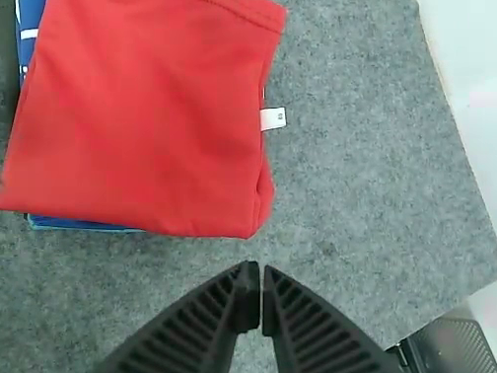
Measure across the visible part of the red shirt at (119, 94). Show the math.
Physical span ≈ 13.9 cm
Endpoints: (20, 87), (263, 105)
Span in pixels = √((263 - 20)² + (105 - 87)²) = 244 px
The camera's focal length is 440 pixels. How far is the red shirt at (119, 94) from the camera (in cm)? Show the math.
Depth = focal length · physical span / span in pixels = 440 · 13.9 / 244 = 25.1 cm
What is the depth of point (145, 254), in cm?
31.4
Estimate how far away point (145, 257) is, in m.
0.313
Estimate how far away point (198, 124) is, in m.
0.267
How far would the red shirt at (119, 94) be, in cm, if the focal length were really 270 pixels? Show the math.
Depth = focal length · physical span / span in pixels = 270 · 13.9 / 244 = 15.4 cm
